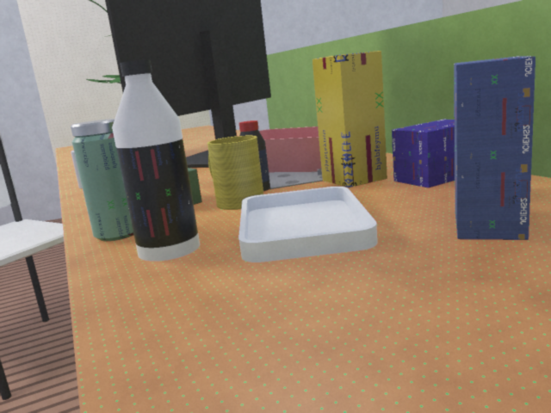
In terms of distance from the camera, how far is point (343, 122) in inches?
26.52

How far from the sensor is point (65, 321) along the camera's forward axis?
6.631 ft

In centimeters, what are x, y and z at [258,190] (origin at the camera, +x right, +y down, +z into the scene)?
(-2.4, -2.3, 66.8)

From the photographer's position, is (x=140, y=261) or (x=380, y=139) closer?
(x=140, y=261)

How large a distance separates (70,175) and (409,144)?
2.692 feet

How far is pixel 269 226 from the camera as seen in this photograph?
0.559 meters

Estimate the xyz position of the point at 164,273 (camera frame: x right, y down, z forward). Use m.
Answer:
(-0.109, 0.066, 0.462)

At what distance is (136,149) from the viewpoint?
1.525ft

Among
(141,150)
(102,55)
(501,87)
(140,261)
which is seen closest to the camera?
(501,87)

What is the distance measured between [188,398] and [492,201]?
0.328m

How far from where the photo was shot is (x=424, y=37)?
1187mm

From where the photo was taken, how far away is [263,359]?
303 mm

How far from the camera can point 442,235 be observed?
1.569 feet

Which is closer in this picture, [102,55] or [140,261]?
[140,261]

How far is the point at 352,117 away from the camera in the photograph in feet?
2.221

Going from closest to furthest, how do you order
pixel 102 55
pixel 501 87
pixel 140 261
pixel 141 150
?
pixel 501 87, pixel 141 150, pixel 140 261, pixel 102 55

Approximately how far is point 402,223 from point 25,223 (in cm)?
177.0

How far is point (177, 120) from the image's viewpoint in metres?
0.486

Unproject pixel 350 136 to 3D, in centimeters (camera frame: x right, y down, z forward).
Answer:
(11.0, -10.2, 68.2)

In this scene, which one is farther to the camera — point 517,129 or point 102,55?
point 102,55

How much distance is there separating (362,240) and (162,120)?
0.760 ft

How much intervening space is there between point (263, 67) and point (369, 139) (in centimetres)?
64.9

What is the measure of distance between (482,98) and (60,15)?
1727 mm
